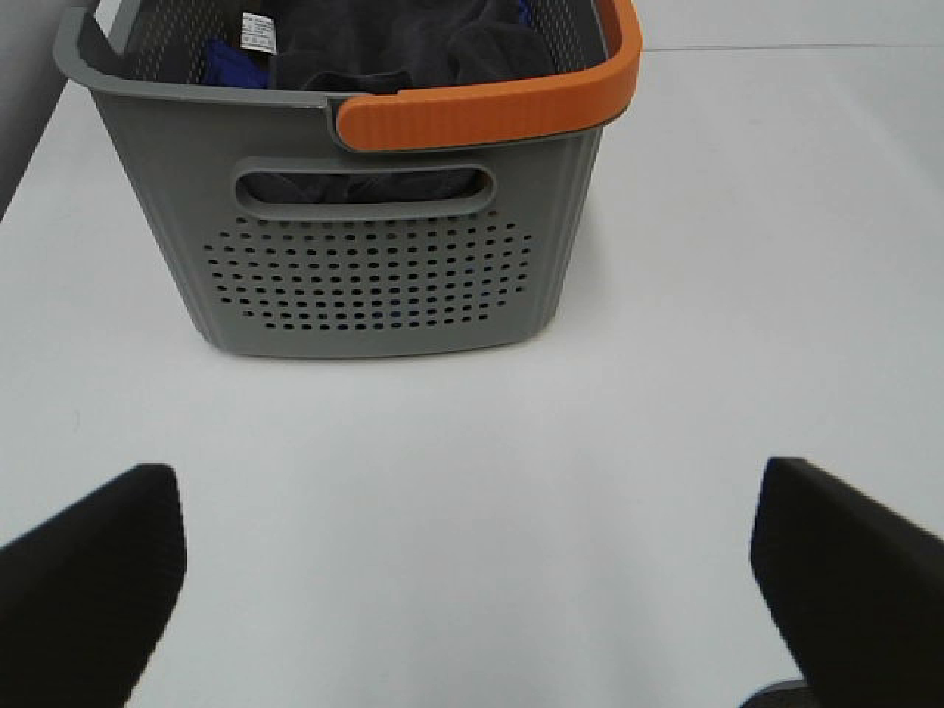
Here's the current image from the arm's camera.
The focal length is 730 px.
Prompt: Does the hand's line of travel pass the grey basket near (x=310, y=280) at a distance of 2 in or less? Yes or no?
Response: no

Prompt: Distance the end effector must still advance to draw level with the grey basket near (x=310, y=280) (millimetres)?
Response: 266

